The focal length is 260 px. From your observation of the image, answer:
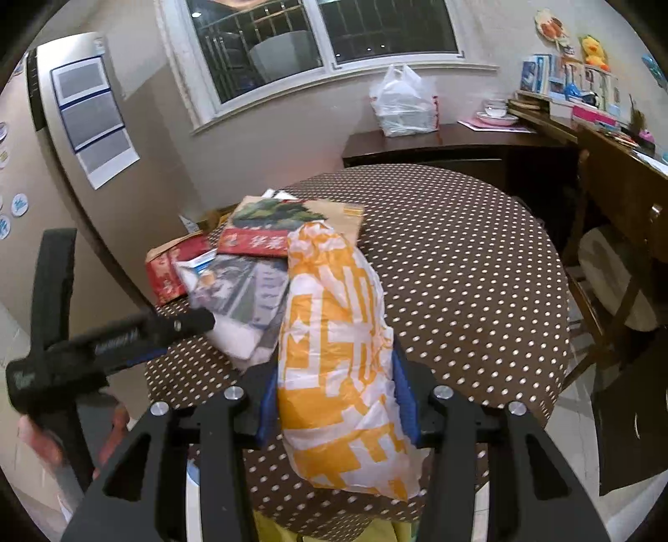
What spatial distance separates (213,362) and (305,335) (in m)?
0.18

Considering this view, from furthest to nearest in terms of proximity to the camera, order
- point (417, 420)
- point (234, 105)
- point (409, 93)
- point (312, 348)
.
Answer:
point (234, 105) > point (409, 93) > point (312, 348) > point (417, 420)

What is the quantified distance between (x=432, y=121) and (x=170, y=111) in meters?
1.39

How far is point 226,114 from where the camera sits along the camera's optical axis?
3.459 feet

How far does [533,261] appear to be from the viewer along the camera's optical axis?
0.21m

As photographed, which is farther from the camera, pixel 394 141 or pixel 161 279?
pixel 394 141

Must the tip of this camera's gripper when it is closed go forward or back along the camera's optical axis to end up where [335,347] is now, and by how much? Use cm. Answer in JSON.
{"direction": "back", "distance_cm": 3.7}

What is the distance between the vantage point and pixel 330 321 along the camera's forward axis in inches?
3.80

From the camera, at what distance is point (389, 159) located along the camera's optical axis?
2.586ft

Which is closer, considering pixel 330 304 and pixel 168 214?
pixel 330 304

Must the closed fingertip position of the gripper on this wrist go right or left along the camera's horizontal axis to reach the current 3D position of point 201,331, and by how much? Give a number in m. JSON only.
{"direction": "left", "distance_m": 0.095}

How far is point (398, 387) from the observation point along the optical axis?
0.295 feet

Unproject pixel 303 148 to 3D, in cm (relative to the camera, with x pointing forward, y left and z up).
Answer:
(118.3, 15.8, 66.7)

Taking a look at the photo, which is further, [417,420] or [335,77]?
[335,77]

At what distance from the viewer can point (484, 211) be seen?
0.30 meters

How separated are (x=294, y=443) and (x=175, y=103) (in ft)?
5.39

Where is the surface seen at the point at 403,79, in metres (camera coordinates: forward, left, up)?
(0.758, -0.268, 0.790)

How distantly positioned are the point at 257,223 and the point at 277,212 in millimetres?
27

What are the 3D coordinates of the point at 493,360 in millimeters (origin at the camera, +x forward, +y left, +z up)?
(162, -120, -61)

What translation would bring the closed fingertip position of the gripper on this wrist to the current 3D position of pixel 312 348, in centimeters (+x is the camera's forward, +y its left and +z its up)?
(-3.7, 0.9, 1.1)

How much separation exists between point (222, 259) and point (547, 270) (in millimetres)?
343

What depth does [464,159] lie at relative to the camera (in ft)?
2.41

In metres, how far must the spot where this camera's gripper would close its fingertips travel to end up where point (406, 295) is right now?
0.12

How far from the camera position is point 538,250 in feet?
0.73

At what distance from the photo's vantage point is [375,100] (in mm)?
855

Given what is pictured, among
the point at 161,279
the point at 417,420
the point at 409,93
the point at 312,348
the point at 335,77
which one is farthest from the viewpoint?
the point at 335,77

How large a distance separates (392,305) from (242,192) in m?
1.41
